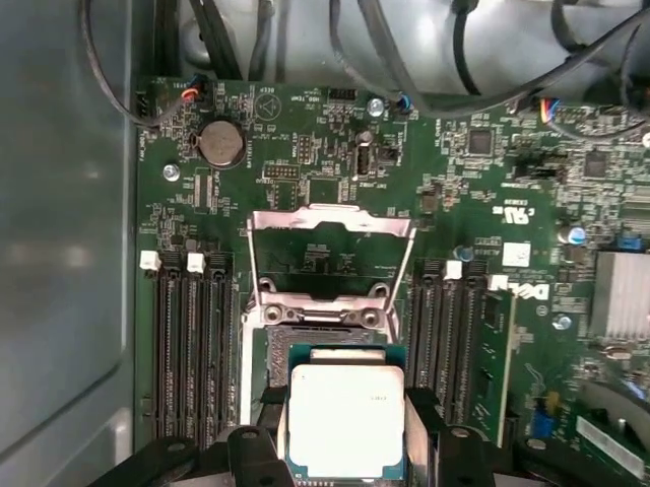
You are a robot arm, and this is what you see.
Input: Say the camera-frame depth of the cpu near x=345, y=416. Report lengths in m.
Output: 0.15 meters
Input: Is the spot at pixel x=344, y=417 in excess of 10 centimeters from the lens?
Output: yes
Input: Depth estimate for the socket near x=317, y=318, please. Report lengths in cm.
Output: 19 centimeters
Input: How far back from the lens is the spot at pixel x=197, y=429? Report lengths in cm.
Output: 20 centimeters
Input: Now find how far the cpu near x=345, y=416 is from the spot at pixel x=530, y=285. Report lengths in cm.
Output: 12 centimeters
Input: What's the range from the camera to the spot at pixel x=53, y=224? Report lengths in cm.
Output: 14 centimeters
